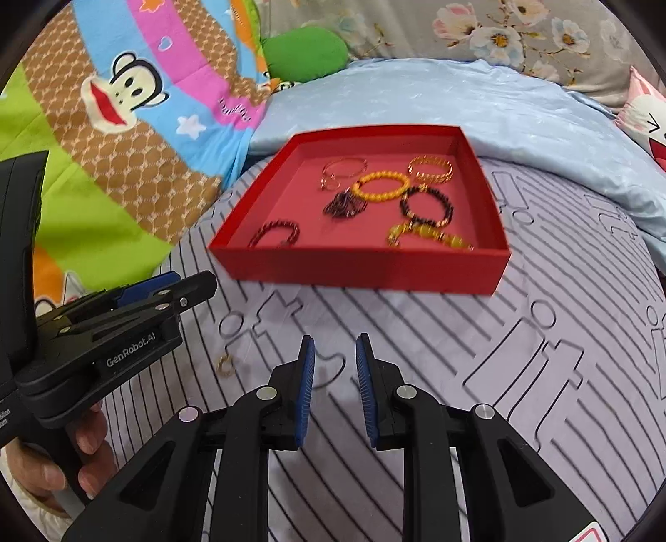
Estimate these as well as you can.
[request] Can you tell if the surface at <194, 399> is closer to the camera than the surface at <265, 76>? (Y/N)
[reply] Y
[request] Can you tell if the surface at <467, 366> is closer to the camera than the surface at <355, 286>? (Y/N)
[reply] Y
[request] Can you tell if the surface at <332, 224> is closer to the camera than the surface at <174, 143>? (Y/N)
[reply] Y
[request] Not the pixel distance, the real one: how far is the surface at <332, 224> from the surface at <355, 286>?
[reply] Approximately 0.09 m
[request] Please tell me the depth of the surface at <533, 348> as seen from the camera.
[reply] Approximately 0.14 m
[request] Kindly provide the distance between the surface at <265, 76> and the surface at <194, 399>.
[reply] Approximately 0.85 m
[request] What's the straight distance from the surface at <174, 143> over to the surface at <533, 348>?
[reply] Approximately 0.57 m
